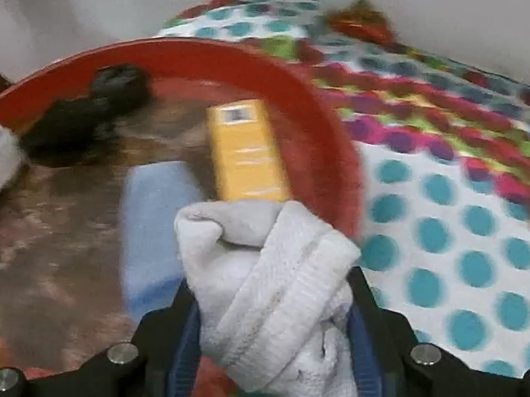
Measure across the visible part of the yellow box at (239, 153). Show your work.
Actual size: about 3.4 cm
Endpoints: (213, 157), (277, 148)
Size in pixels = sqrt((277 - 213)^2 + (157 - 148)^2) = 65 px
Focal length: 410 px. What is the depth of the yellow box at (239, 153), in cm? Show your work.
Distance = focal length * actual size / size in pixels = 410 * 3.4 / 65 = 21.4 cm
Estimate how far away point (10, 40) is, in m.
1.128
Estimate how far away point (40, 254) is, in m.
0.231
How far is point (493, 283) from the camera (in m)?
0.204
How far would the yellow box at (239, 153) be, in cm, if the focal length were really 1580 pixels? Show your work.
Distance = focal length * actual size / size in pixels = 1580 * 3.4 / 65 = 82.6 cm
